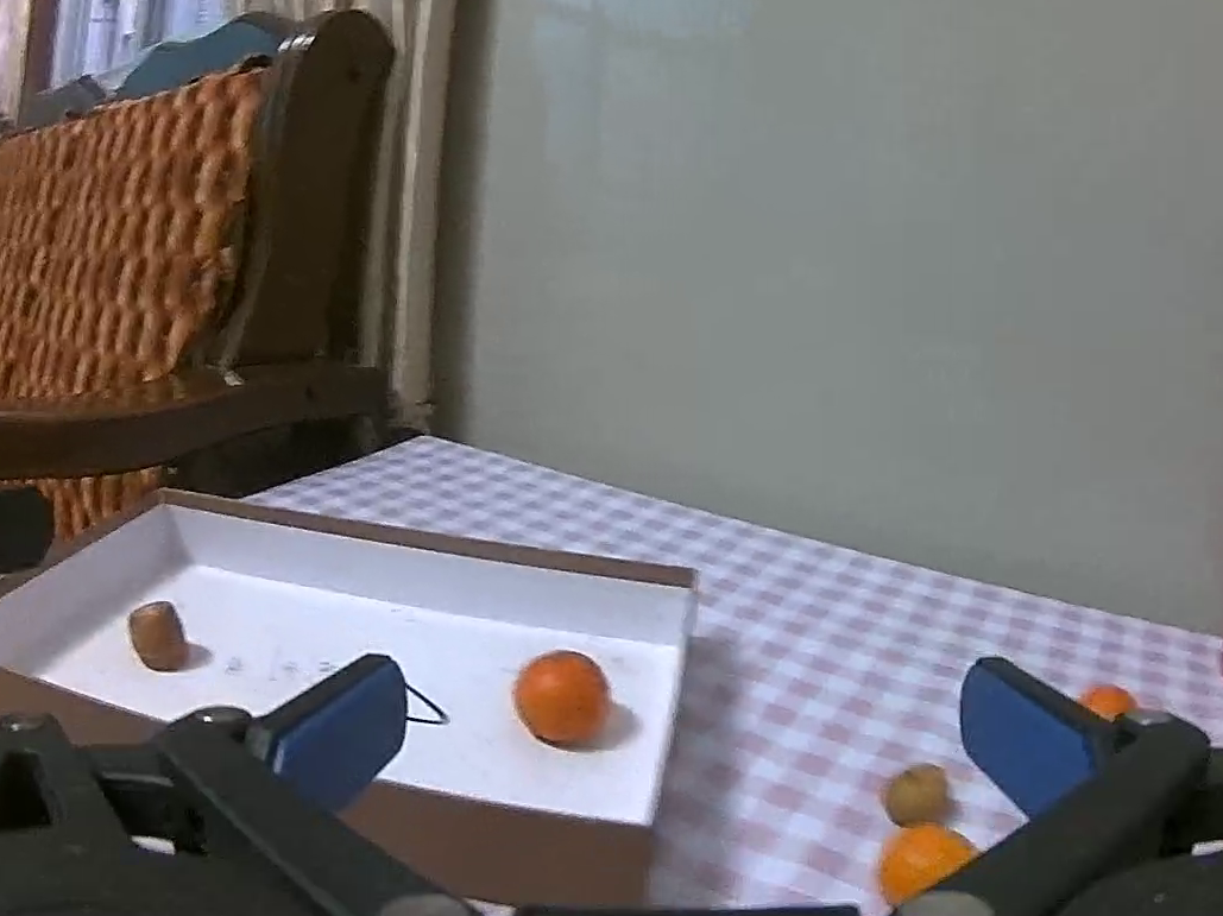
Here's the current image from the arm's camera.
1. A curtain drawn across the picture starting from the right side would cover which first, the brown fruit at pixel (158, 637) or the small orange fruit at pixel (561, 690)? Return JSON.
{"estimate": "the small orange fruit"}
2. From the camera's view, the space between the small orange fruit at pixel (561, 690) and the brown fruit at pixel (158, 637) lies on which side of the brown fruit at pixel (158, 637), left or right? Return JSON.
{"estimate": "right"}
